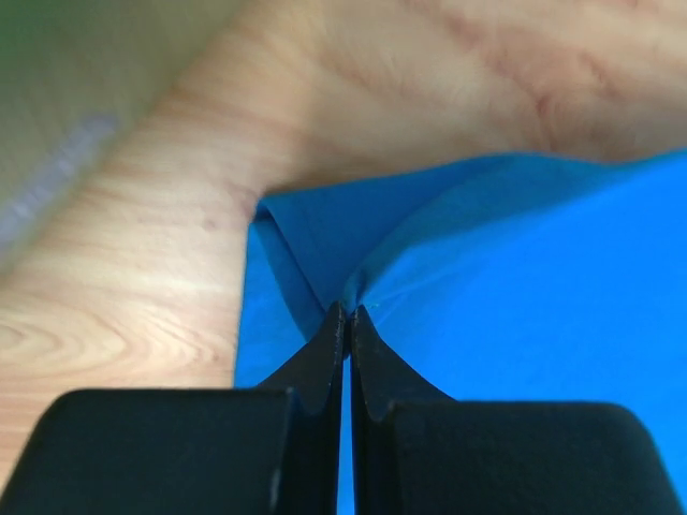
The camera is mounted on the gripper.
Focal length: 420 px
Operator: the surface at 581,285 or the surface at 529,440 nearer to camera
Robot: the surface at 529,440
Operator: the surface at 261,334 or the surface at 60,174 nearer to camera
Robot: the surface at 60,174
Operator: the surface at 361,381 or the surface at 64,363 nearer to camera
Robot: the surface at 361,381
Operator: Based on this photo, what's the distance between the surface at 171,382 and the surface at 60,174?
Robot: about 12 cm
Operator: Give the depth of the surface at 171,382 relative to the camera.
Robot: about 22 cm
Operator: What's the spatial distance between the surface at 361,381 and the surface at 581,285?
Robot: about 20 cm
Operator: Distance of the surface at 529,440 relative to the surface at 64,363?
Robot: about 24 cm
